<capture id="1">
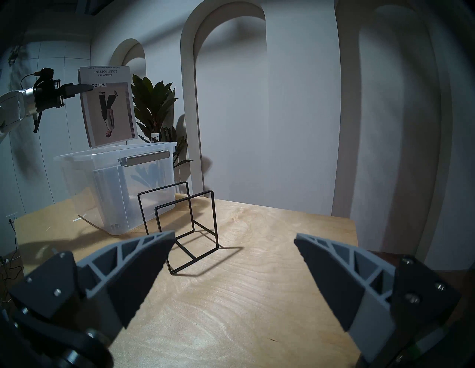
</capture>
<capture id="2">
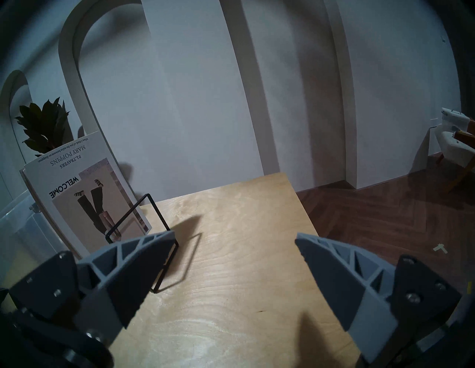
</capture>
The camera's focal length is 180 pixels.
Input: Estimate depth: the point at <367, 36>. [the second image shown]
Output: 3 ft.
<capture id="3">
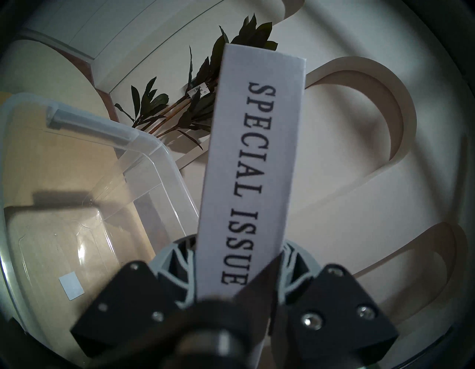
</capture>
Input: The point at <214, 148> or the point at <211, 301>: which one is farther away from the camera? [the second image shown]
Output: The point at <214, 148>.
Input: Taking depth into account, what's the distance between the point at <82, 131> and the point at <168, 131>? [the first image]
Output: 5 ft.
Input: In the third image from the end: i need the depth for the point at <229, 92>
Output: 5 ft.
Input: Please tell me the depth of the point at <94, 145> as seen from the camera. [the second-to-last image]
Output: 1 ft.
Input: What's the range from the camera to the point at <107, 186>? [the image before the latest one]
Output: 1 ft.
